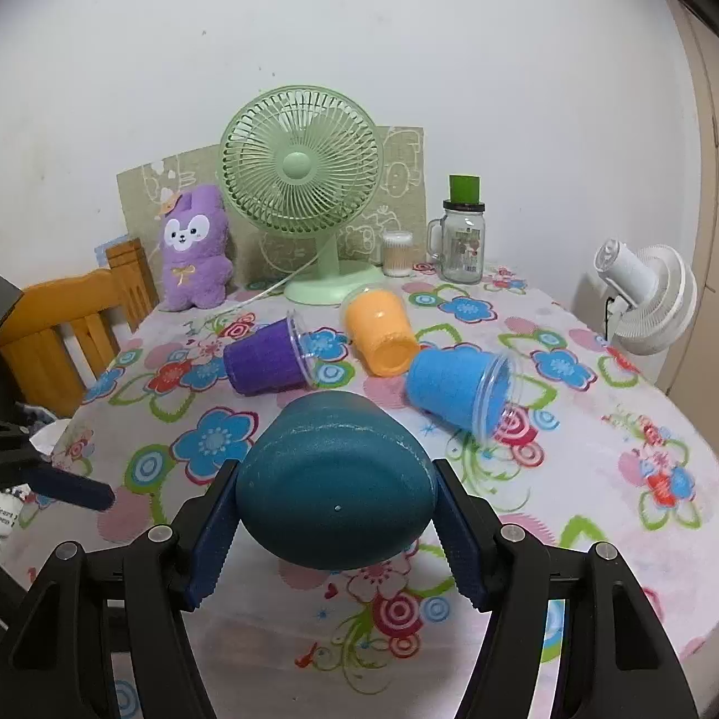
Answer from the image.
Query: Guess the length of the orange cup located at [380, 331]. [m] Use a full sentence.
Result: Based on the photo, the length of the orange cup located at [380, 331] is estimated at 0.100 m.
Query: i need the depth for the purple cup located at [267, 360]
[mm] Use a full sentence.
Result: Along the camera's viewing axis, the purple cup located at [267, 360] is 304 mm out.
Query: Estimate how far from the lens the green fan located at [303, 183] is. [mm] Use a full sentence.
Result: The range from the camera to the green fan located at [303, 183] is 371 mm.
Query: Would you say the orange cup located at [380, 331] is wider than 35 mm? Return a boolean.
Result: True
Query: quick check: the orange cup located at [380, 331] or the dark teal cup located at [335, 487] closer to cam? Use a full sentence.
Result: Between the orange cup located at [380, 331] and the dark teal cup located at [335, 487], the one more in the foreground is the dark teal cup.
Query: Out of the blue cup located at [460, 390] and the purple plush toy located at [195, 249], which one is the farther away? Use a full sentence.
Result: Checking the blue cup located at [460, 390] against the purple plush toy located at [195, 249], the farther from the camera turns out to be the purple plush toy.
